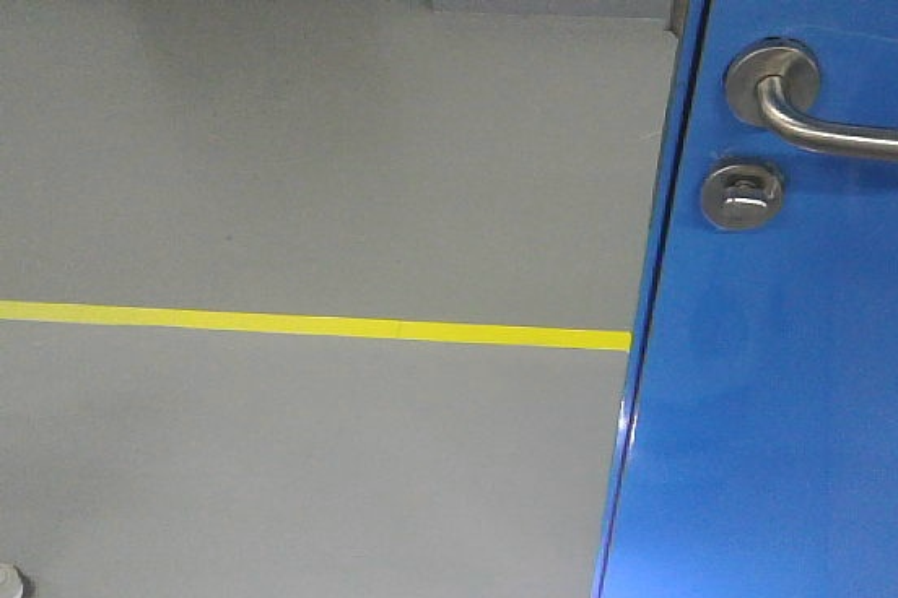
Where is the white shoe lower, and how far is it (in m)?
(12, 585), 1.316 m
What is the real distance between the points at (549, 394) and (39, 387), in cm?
106.1
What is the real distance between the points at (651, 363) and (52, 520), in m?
1.275
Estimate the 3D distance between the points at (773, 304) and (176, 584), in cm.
118.2
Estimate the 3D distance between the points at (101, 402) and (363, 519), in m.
0.633
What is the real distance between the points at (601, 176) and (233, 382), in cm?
106.3
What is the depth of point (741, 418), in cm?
72.1
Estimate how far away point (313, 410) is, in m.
1.614
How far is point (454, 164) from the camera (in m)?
2.121
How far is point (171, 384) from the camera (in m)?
1.697
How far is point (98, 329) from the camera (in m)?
1.785
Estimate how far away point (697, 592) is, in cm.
99.2
